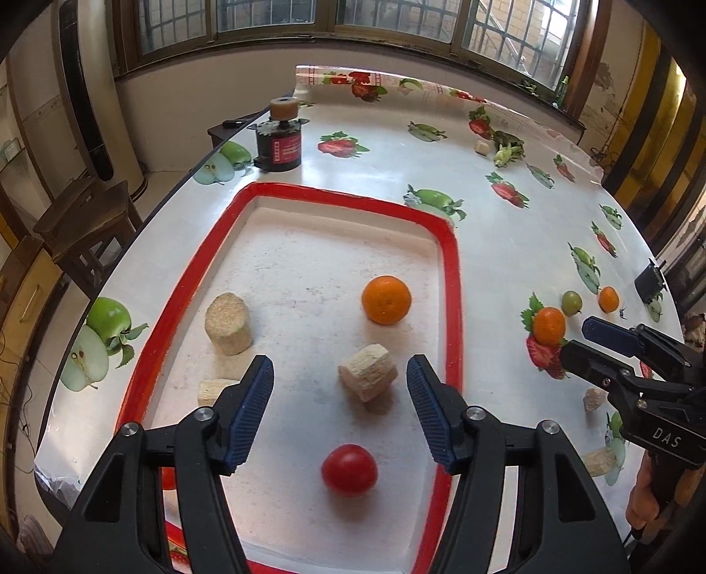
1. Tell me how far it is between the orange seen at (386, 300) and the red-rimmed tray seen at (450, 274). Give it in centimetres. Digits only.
7.2
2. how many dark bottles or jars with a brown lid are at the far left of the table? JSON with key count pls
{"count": 1}
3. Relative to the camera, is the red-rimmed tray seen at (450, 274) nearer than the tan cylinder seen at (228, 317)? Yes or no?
No.
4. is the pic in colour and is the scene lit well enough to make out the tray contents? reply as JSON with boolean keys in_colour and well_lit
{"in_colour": true, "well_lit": true}
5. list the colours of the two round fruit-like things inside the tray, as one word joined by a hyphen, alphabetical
orange-red
